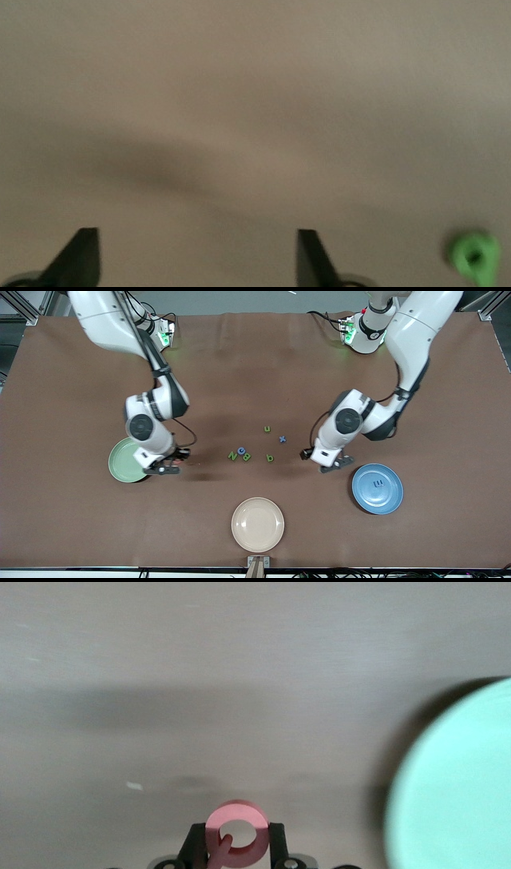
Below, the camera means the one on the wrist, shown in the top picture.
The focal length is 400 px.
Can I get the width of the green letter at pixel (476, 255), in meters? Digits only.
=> 0.029
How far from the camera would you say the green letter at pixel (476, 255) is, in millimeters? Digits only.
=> 230
